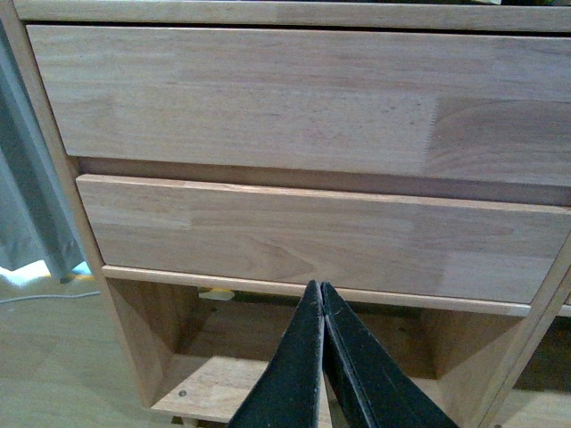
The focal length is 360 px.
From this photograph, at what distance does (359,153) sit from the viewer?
1.129 feet

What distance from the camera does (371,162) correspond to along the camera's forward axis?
1.142 ft

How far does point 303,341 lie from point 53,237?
3.961 feet

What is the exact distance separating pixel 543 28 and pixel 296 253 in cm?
30.3

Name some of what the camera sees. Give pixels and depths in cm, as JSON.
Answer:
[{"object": "grey curtain", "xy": [27, 205], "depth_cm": 95.2}, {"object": "drawer fronts", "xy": [312, 235], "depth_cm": 40.3}]

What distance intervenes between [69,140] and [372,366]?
0.410 m

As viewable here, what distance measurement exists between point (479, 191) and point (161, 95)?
0.327m

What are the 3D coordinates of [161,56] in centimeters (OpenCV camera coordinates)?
(-11.0, -14.6, 31.7)

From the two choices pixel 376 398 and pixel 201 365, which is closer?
pixel 376 398

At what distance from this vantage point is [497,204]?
363 mm

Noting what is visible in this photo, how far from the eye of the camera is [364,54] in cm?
29.7

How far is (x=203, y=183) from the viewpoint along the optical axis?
1.292ft

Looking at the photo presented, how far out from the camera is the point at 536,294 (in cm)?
41.3

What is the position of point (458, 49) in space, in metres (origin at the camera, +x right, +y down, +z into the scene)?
(0.140, -0.138, 0.286)

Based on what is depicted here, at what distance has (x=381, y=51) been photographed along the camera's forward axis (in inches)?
11.55

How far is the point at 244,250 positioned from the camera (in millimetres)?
426

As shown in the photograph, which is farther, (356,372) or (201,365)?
(201,365)

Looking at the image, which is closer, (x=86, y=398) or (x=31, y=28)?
(x=31, y=28)
